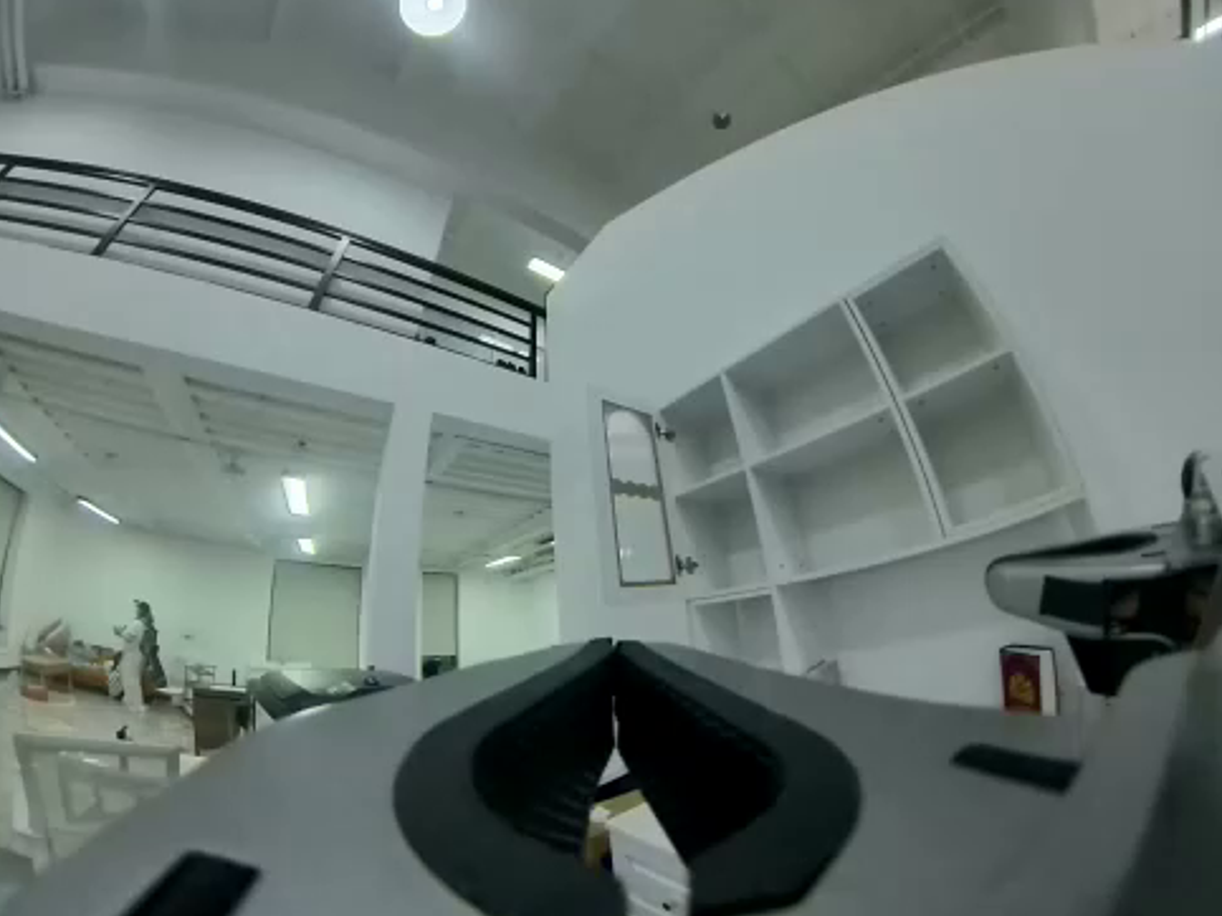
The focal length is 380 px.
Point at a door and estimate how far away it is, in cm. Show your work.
Location: (633, 487)
Edges: (632, 411), (647, 585)
Span in the image = √((647 - 632)² + (585 - 411)²) = 175 px
Physical span ≈ 54.9 cm
Depth = focal length · physical span / span in the image = 380 · 54.9 / 175 = 119.2 cm
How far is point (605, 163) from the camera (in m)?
3.645
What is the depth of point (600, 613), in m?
1.765
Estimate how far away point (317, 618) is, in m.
5.038
